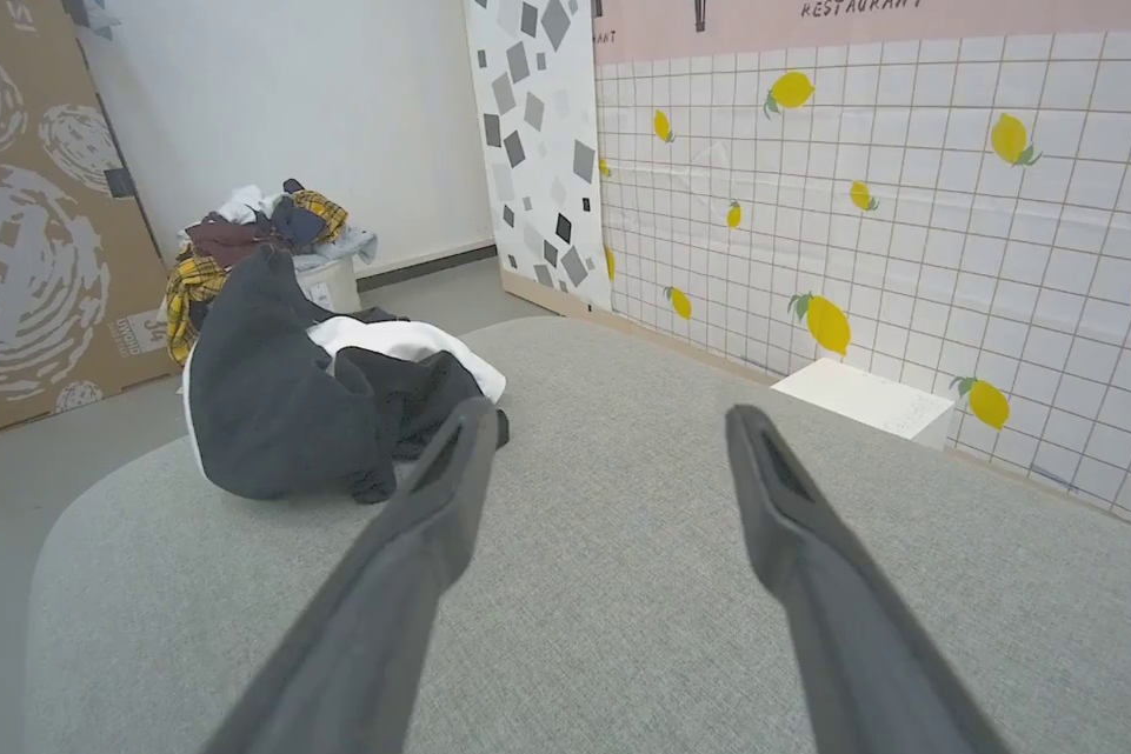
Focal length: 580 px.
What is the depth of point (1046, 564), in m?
0.278
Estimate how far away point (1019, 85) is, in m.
0.628
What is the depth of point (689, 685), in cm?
23.9
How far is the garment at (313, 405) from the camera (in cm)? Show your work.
Physical span ≈ 14.7 cm
Edges: (200, 338), (400, 458)
Span in pixels = √((400 - 200)² + (458 - 338)²) = 233 px
Depth = focal length × physical span / span in pixels = 580 × 14.7 / 233 = 36.6 cm
